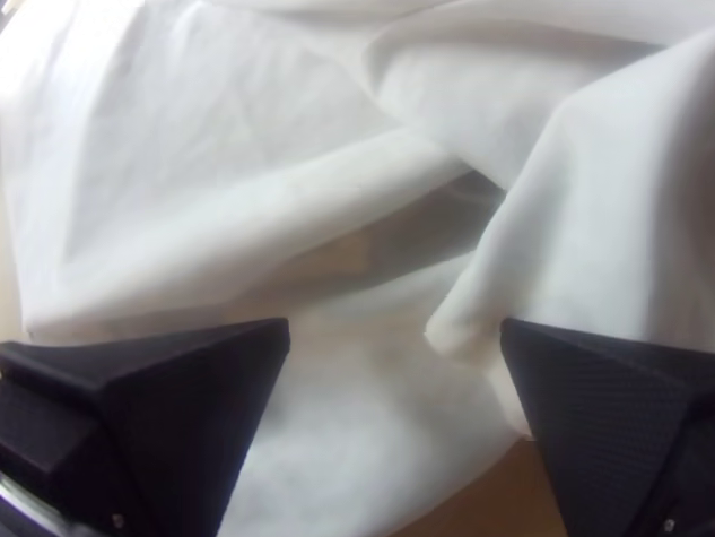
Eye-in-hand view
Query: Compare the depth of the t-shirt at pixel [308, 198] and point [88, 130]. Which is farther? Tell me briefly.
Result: Probably point [88, 130].
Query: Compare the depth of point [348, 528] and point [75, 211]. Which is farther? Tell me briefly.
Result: Probably point [75, 211].
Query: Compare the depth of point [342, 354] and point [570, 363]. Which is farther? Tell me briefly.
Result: Probably point [342, 354].
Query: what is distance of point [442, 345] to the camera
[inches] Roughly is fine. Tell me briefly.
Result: 5in or so.
